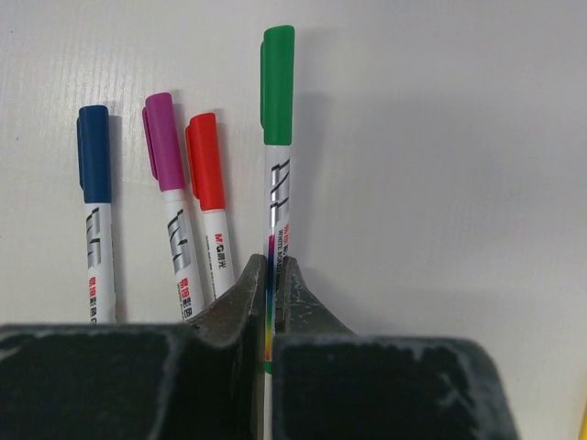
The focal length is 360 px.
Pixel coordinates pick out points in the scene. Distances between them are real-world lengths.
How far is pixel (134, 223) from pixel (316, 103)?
Roughly 99 millimetres in a straight line.
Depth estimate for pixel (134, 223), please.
Roughly 160 millimetres from the viewpoint.
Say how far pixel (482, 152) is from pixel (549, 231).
It comes to 50 millimetres.
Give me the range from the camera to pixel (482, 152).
Approximately 169 millimetres.
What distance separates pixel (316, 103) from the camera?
Its depth is about 164 millimetres.
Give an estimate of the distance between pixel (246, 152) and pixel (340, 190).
Approximately 46 millimetres.
